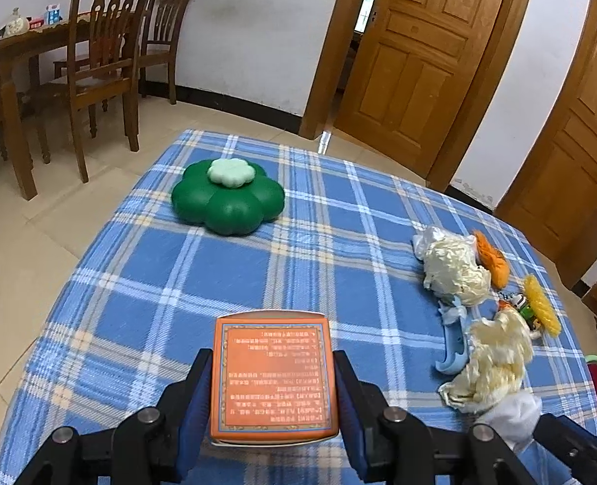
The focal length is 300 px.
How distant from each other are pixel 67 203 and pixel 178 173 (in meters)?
1.078

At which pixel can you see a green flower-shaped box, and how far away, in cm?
(228,197), 22.9 cm

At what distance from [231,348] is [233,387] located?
0.047 ft

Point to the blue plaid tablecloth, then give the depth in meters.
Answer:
(231, 258), 0.217 meters

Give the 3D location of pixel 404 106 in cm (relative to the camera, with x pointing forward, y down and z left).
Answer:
(180.4, -92.3, -71.2)

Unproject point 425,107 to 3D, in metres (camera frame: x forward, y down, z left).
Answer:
(1.722, -0.893, -0.827)

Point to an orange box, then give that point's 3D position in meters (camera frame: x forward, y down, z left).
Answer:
(275,377), at (0.095, 0.045, 0.007)

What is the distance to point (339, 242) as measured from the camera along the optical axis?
0.265 metres

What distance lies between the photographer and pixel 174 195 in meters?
0.229

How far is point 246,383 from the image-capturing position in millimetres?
92

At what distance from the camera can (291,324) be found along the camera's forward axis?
10.9cm

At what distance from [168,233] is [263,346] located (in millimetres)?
155

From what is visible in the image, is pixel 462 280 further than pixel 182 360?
Yes

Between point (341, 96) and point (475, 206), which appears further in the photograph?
point (341, 96)

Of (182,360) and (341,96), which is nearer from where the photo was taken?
(182,360)

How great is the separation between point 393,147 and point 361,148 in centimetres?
23.4

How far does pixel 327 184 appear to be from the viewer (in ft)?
1.102

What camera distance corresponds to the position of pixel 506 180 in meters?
1.516

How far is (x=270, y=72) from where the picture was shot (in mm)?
1711

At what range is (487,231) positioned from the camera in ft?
1.240
